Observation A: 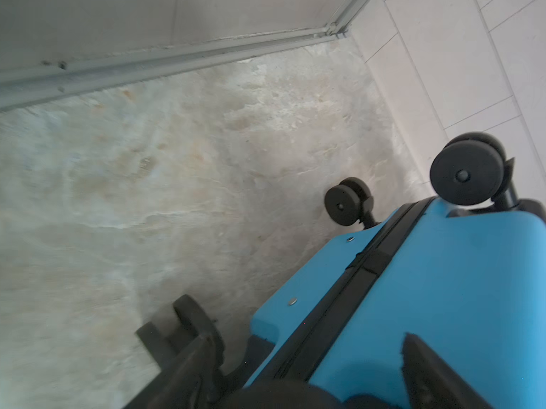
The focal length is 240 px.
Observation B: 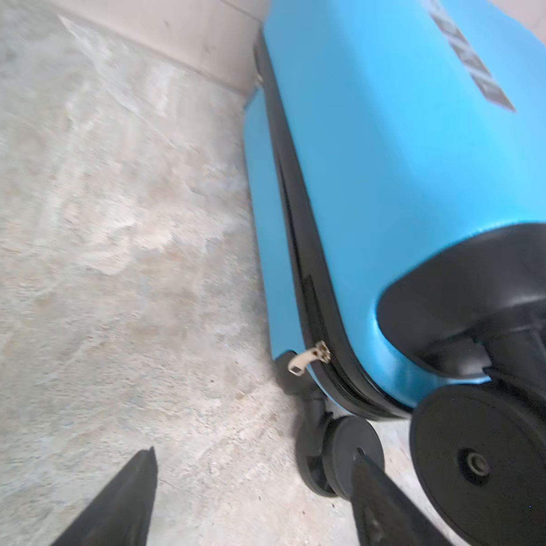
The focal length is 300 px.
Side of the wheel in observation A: right.
